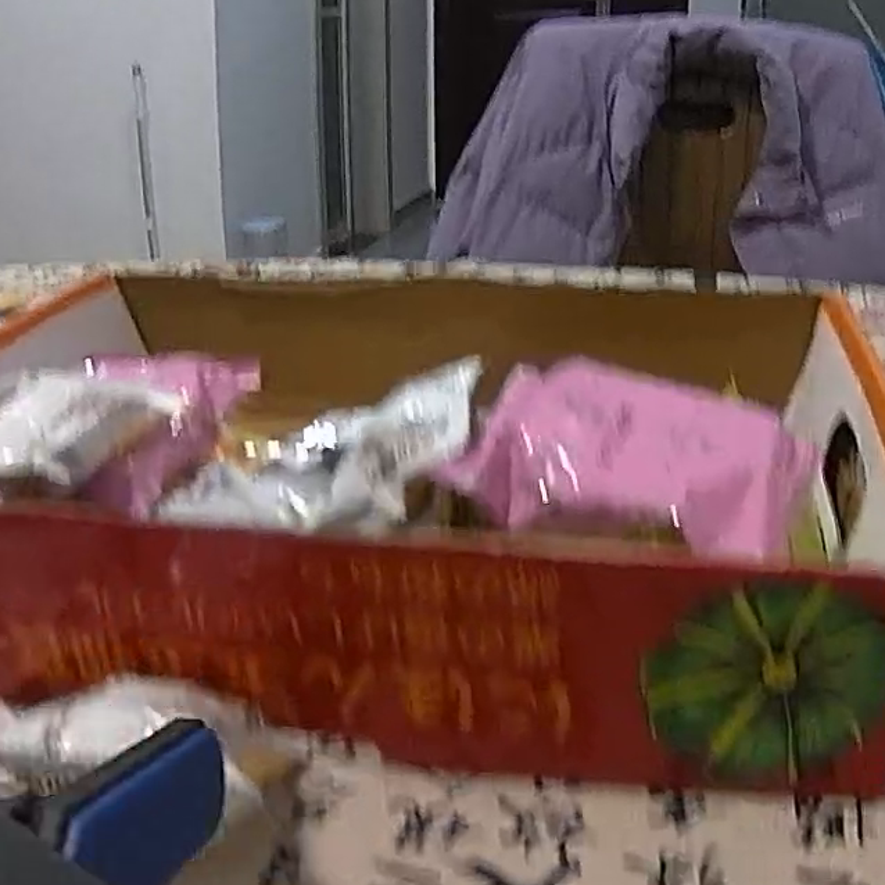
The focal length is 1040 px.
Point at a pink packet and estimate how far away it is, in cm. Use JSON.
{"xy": [579, 440], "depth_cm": 25.8}
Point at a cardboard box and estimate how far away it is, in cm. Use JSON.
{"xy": [494, 652], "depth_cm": 23.2}
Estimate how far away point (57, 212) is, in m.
2.773
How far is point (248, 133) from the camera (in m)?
2.860
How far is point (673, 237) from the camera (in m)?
1.238
